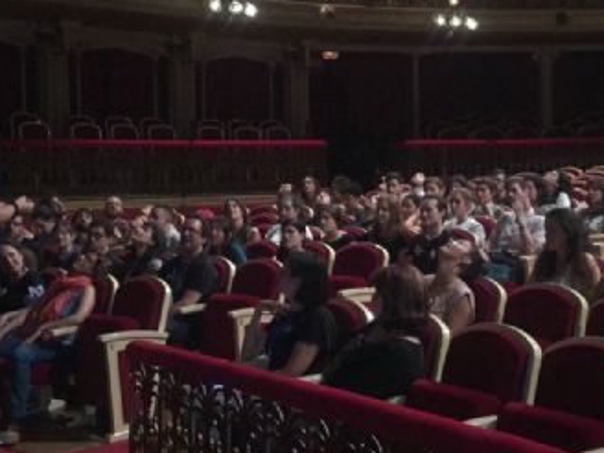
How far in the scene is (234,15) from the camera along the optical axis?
43.0ft

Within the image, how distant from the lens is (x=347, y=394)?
7.45 ft

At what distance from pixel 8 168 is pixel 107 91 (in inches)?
181

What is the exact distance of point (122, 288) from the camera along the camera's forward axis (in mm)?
5275

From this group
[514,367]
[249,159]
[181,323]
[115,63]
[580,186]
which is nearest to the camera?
[514,367]

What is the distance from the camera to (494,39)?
1555 cm

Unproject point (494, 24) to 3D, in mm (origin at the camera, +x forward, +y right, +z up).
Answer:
(14521, 2971, 3113)

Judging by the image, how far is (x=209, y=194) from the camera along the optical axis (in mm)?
11618

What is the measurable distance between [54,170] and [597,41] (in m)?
9.74

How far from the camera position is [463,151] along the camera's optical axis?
13986mm

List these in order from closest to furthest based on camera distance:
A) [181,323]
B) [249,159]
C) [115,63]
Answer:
1. [181,323]
2. [249,159]
3. [115,63]

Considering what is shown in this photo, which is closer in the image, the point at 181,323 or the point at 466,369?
the point at 466,369

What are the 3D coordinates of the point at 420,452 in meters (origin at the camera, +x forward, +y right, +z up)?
(2.03, 0.25, -0.48)

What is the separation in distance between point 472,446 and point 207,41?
13527mm

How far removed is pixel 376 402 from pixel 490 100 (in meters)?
15.2

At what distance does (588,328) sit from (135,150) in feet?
26.5

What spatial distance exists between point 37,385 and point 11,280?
70cm

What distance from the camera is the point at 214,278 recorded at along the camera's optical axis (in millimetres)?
5795

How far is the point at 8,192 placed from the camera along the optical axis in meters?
9.97

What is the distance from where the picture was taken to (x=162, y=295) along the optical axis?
4.95 meters

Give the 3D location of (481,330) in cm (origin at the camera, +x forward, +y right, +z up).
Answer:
(307, 58, -34)

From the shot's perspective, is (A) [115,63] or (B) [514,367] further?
(A) [115,63]

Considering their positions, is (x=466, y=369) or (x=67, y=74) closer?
(x=466, y=369)
